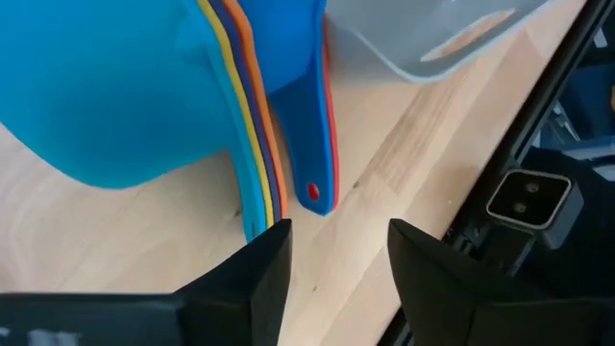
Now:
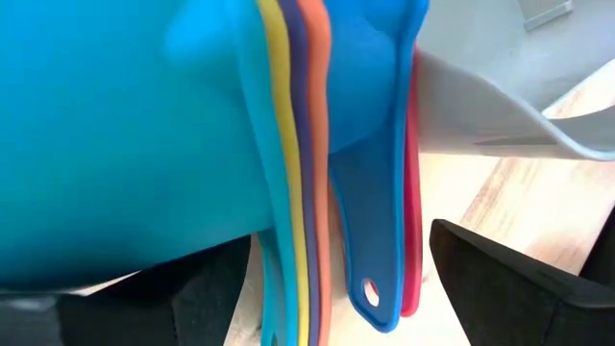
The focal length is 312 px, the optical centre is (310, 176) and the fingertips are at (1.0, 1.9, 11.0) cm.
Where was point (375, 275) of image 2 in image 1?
[314, 179]
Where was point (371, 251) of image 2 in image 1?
[310, 163]
